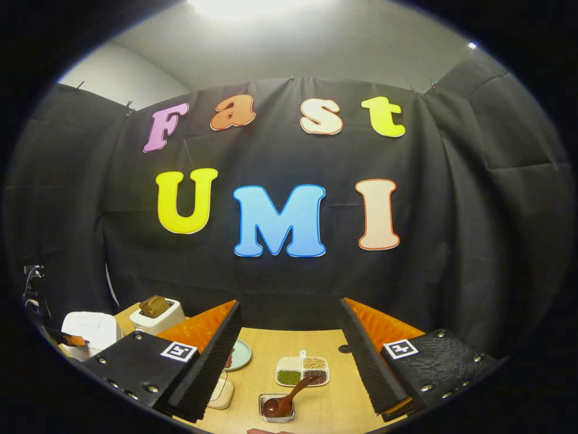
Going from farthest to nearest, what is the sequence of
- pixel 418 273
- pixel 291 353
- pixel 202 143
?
1. pixel 202 143
2. pixel 418 273
3. pixel 291 353

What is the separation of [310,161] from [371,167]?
0.237 meters

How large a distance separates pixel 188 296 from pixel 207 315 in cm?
74.5

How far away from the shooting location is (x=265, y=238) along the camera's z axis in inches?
26.47

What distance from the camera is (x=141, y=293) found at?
2.192 ft

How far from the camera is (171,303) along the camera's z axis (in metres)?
0.542

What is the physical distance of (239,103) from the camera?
29.30 inches

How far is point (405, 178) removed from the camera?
0.651 metres

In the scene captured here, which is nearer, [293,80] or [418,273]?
[418,273]

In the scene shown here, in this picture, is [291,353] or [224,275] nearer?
[291,353]

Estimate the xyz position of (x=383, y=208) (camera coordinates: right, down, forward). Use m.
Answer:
(0.345, -0.035, 0.647)

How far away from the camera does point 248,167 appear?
70.7cm

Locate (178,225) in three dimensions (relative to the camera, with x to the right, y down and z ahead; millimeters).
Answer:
(-448, 38, 691)

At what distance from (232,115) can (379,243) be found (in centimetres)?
86.0

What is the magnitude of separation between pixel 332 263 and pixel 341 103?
2.586 feet

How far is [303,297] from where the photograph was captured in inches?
25.38

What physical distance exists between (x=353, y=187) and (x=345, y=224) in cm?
15.6

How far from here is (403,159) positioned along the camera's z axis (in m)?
0.661

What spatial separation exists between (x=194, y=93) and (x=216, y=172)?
2.069 feet

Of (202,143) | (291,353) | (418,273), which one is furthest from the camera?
(202,143)

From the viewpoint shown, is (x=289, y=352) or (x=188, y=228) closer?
(x=289, y=352)

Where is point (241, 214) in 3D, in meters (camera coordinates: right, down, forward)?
(-0.172, -0.009, 0.688)

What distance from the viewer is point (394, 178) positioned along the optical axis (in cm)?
65.7
